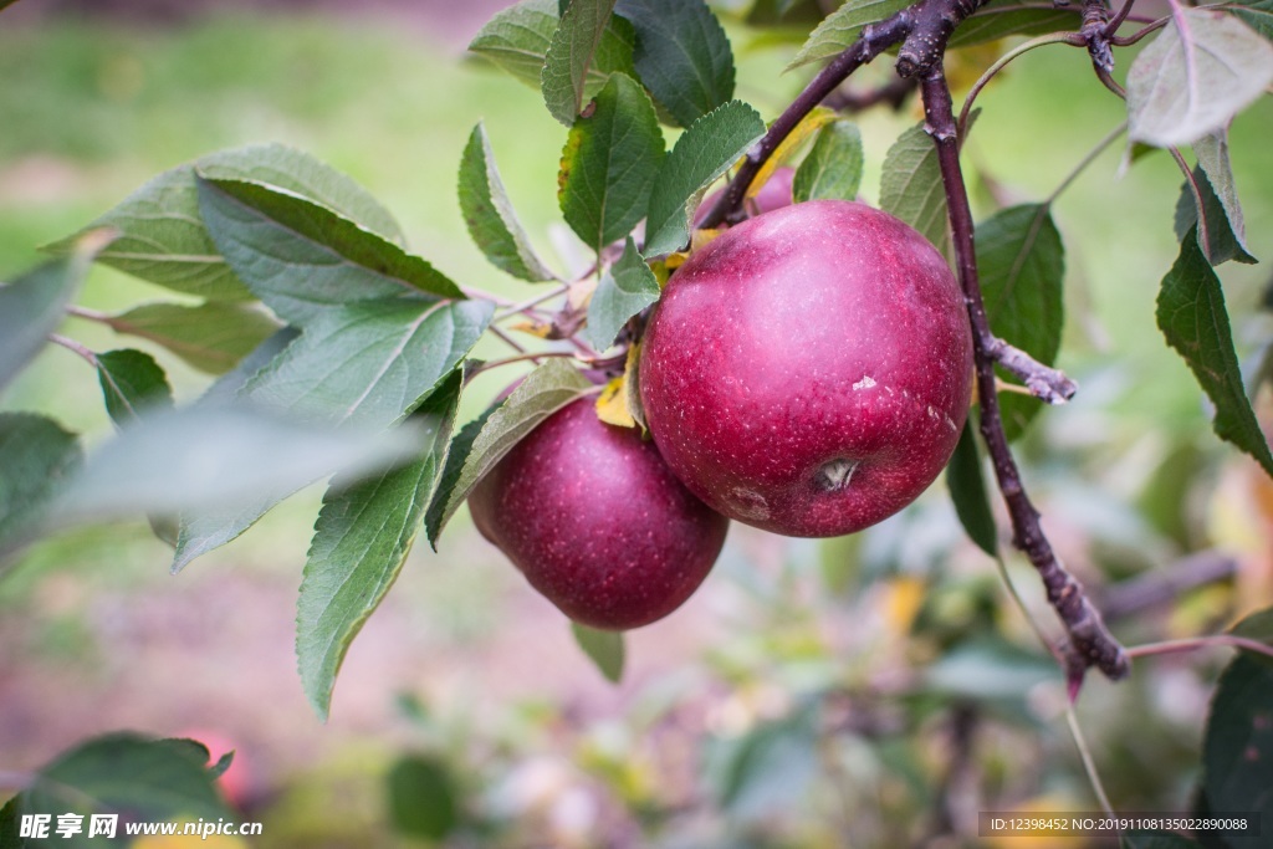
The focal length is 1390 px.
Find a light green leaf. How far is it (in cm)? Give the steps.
Pixel: (366, 547)
Endpoints: (305, 690), (458, 369)
Size in the image = √((458 - 305)² + (690 - 369)²) = 356 px
Actual size ≈ 7.8 cm
Depth = focal length · actual size / size in the image = 1390 · 7.8 / 356 = 30.5 cm
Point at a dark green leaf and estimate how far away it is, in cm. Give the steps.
Pixel: (183, 233)
Endpoints: (46, 249), (354, 182)
Size in the image = √((354 - 46)² + (249 - 182)²) = 315 px
Actual size ≈ 8.5 cm
Depth = focal length · actual size / size in the image = 1390 · 8.5 / 315 = 37.5 cm
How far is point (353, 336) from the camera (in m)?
0.337
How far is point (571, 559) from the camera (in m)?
0.350
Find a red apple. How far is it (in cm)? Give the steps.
Pixel: (808, 369)
Endpoints: (696, 494), (923, 240)
Size in the image = √((923 - 696)² + (494 - 240)²) = 341 px
Actual size ≈ 7.5 cm
Depth = focal length · actual size / size in the image = 1390 · 7.5 / 341 = 30.6 cm
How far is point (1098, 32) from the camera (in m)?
0.313
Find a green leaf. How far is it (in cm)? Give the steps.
Pixel: (215, 463)
Endpoints: (67, 482), (409, 436)
Size in the image = √((409 - 67)² + (482 - 436)²) = 345 px
Actual size ≈ 6.0 cm
Depth = focal length · actual size / size in the image = 1390 · 6.0 / 345 = 24.2 cm
